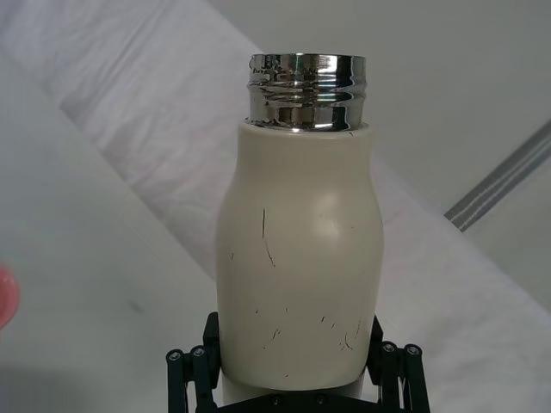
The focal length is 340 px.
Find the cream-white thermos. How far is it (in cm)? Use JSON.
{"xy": [298, 284], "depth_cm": 11.2}
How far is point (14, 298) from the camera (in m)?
0.198
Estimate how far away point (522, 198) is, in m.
0.661
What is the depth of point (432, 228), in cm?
49.2
